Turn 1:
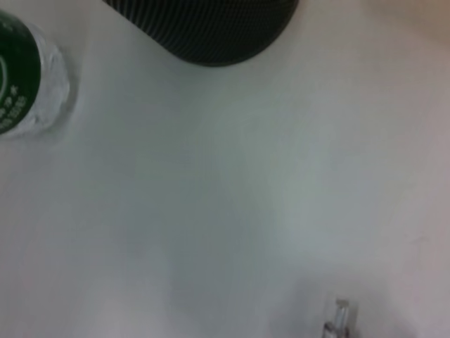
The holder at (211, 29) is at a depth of 159 millimetres.
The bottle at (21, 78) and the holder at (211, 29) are 84 millimetres apart.
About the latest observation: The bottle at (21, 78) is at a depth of 179 millimetres.
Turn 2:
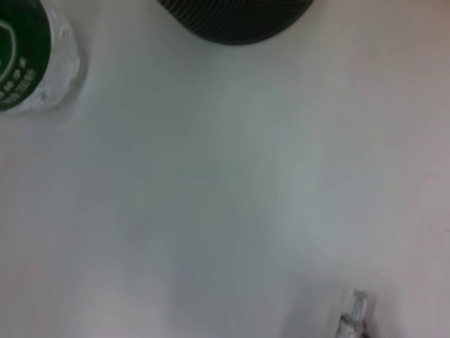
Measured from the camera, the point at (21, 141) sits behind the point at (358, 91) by 38 millimetres.
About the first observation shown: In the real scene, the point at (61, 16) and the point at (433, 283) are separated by 219 millimetres, point to point.
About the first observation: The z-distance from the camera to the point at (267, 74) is 197 millimetres.
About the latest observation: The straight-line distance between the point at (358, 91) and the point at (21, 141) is 166 millimetres.
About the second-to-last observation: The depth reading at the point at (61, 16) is 223 millimetres.
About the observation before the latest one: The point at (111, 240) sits 215 millimetres from the camera.
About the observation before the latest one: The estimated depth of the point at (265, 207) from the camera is 197 millimetres.
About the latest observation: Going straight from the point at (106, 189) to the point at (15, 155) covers 53 millimetres.
